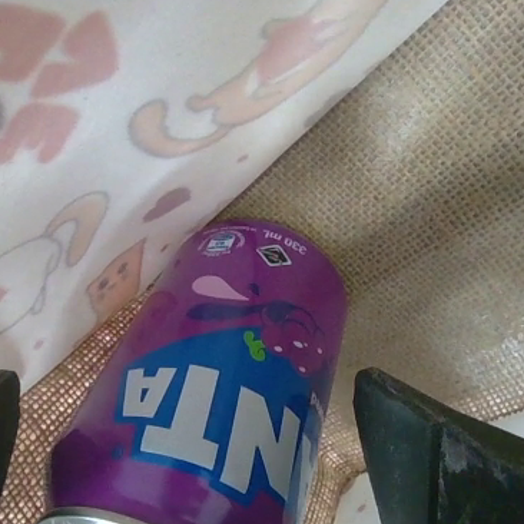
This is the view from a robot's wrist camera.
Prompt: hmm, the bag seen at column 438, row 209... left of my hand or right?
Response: right

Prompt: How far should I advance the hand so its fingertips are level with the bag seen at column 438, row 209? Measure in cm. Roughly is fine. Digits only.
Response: 4

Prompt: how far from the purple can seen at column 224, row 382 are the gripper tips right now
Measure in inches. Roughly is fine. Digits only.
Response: 1

